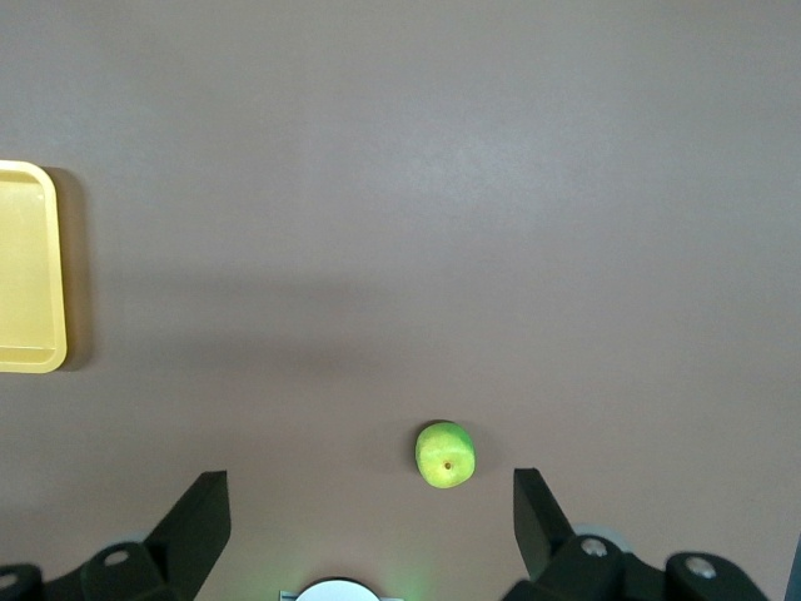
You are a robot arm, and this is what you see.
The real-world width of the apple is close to 7.9 centimeters.
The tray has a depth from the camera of 62.5 centimeters.
